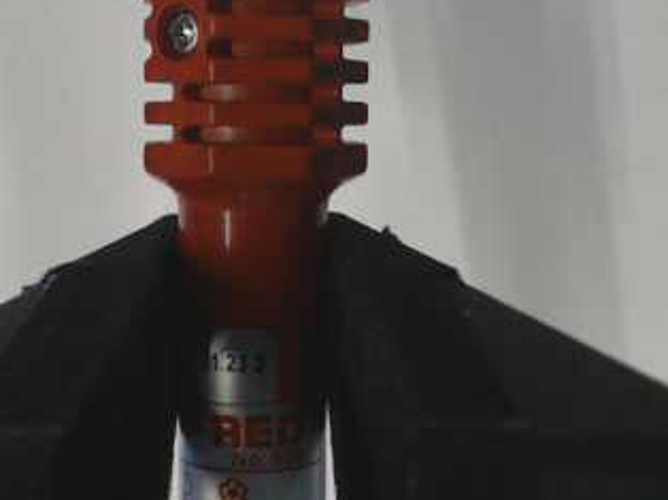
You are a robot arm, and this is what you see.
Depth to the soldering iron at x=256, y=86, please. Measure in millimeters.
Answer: around 142 millimeters
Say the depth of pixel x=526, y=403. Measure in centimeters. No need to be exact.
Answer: around 9 centimeters
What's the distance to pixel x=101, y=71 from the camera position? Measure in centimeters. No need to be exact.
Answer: around 20 centimeters
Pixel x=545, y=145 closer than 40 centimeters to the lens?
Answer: yes
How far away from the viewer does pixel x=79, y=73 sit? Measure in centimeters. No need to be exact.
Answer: around 20 centimeters
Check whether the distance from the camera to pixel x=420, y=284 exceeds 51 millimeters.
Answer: yes
